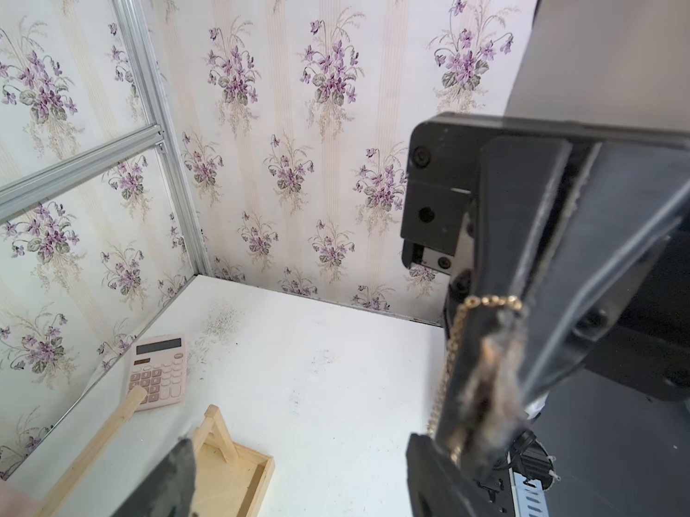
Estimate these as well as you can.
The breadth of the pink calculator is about 5.0 in.
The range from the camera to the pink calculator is 26.4 in.
